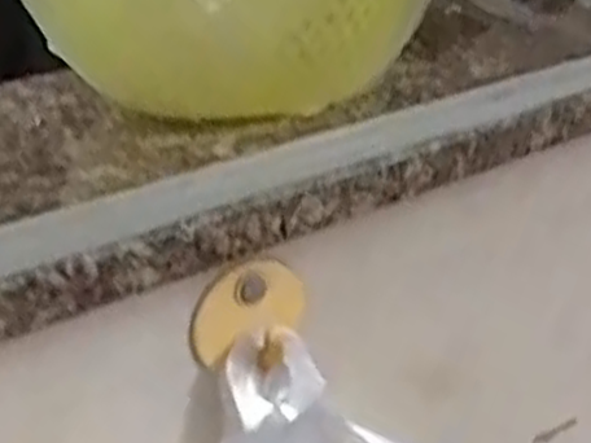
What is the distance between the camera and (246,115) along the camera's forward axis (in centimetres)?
39.8

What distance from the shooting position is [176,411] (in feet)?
1.321

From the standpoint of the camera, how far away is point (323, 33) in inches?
14.69

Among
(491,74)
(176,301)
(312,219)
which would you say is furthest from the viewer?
(491,74)

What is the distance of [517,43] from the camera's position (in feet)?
1.605

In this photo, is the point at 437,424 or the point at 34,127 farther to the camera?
the point at 437,424

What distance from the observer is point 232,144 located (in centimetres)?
37.8

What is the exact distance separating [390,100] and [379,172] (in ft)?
0.234

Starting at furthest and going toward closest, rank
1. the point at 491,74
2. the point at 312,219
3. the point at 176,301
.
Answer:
the point at 491,74 → the point at 176,301 → the point at 312,219

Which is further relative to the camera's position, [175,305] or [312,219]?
[175,305]

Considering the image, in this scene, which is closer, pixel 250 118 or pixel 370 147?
pixel 370 147

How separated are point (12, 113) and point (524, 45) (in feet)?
0.802

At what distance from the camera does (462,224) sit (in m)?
0.529

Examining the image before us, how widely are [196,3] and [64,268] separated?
10.3cm

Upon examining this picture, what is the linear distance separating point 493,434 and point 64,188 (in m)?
0.467

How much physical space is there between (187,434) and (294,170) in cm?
12.9

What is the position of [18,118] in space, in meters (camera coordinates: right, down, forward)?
(-0.115, -0.043, 0.426)

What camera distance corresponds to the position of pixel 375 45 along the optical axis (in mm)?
403

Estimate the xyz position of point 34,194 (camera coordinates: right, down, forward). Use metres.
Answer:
(-0.090, -0.009, 0.352)

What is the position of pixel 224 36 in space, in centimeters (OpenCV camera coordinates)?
(-2.5, -6.7, 36.1)

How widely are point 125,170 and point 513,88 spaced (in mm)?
161

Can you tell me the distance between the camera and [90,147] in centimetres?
39.3

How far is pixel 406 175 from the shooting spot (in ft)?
1.202
